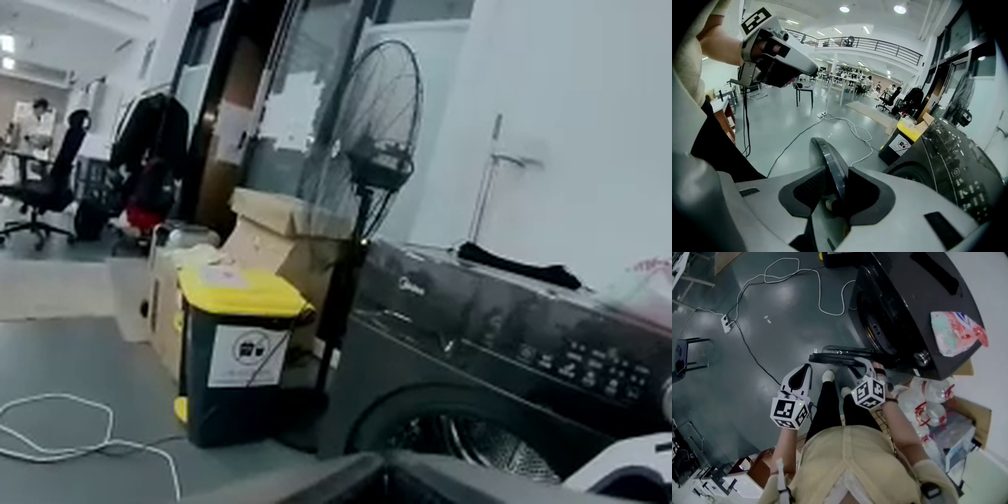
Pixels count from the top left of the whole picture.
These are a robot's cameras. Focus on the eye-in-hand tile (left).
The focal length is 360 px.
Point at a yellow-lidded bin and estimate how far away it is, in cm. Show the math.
Location: (240, 357)
Opposite edges: (182, 354), (283, 354)
Apparent size = 283 - 182 = 101 px
True size ~ 30.8 cm
Distance from the camera = focal length * true size / apparent size = 360 * 30.8 / 101 = 109.8 cm
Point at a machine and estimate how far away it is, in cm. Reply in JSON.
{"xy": [548, 366], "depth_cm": 41.2}
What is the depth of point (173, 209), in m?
2.96
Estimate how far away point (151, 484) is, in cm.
85.4
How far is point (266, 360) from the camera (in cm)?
109.9
